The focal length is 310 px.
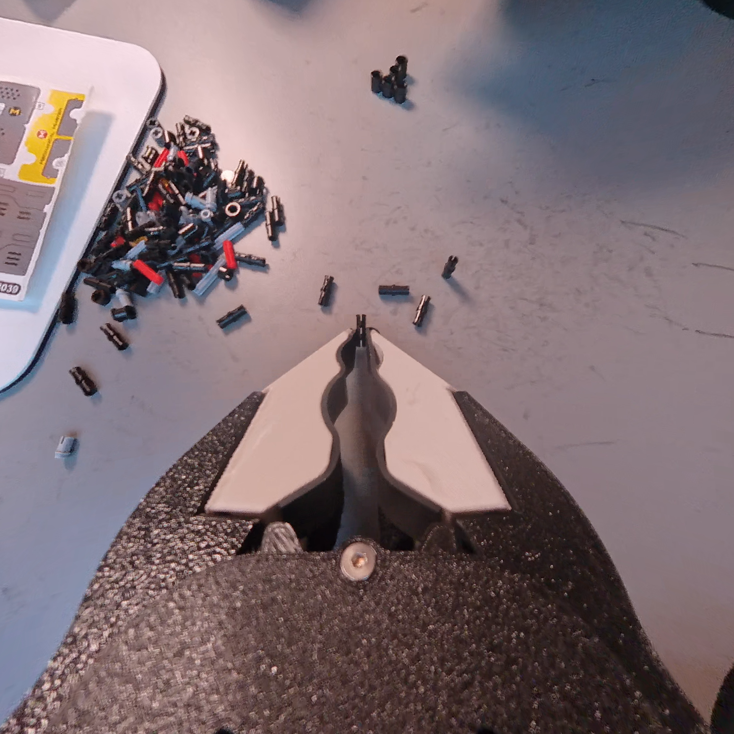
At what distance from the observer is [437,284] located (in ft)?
0.538

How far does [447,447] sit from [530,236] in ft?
0.476

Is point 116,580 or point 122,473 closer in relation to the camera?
point 116,580

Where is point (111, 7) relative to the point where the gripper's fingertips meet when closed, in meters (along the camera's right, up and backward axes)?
(-0.169, 0.224, -0.051)

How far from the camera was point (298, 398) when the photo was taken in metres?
0.094

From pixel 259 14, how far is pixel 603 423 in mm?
320

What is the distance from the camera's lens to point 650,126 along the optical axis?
0.178m

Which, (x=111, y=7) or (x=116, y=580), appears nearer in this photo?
(x=116, y=580)

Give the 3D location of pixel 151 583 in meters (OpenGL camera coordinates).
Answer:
(-0.037, -0.037, -0.053)

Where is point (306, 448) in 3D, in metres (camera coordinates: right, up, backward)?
(-0.015, -0.021, -0.078)

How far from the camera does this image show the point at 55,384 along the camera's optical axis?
6.20 inches

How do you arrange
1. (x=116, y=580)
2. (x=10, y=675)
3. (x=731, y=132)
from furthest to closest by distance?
1. (x=731, y=132)
2. (x=10, y=675)
3. (x=116, y=580)

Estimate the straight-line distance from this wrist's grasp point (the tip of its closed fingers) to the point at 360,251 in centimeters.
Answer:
5.1

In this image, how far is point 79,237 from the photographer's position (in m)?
0.169

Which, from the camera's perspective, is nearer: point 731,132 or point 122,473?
point 122,473

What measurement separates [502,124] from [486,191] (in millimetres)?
46

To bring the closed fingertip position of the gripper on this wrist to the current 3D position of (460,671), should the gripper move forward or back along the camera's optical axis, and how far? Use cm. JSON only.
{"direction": "back", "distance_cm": 11.2}

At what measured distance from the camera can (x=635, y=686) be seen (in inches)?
1.66

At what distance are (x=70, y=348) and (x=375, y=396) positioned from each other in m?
0.161

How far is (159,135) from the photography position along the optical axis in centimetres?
17.9

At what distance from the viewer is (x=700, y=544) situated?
137 millimetres

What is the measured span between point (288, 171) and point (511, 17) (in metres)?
0.175

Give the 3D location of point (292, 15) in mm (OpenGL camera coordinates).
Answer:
(-48, 227, -199)

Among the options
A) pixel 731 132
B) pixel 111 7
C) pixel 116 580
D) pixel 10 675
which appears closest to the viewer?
pixel 116 580

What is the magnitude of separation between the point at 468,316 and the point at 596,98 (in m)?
0.159

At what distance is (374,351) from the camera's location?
12.6cm

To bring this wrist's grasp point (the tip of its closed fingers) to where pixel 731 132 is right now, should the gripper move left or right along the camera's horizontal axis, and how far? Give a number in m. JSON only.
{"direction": "right", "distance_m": 0.208}
